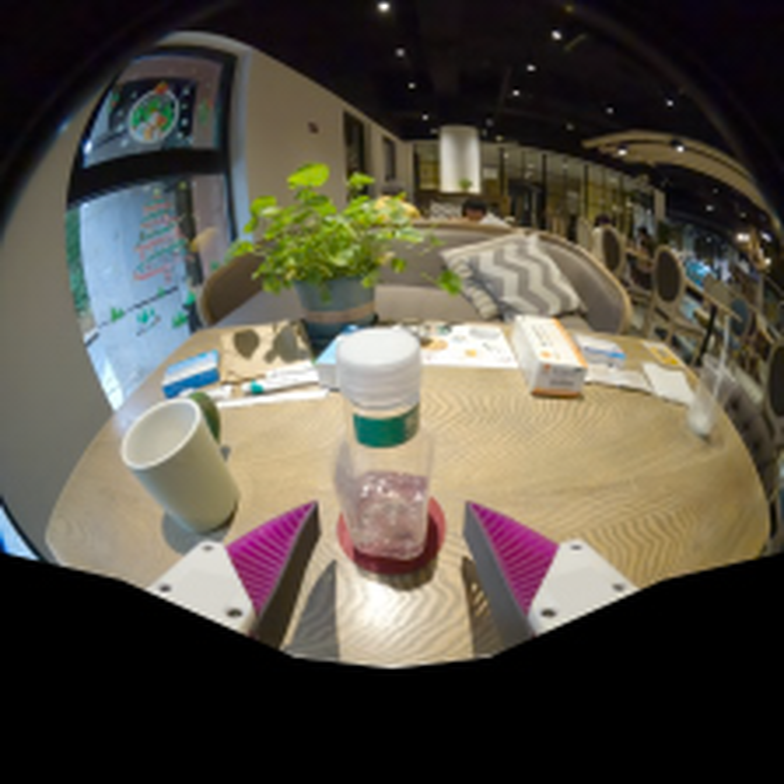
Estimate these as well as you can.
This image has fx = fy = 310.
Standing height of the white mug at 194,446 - 9.7 cm
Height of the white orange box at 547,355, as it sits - 5.0 cm
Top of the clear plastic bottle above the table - 16.6 cm
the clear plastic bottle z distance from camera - 14.7 cm
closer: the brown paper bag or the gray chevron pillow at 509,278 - The brown paper bag
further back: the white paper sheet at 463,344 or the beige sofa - The beige sofa
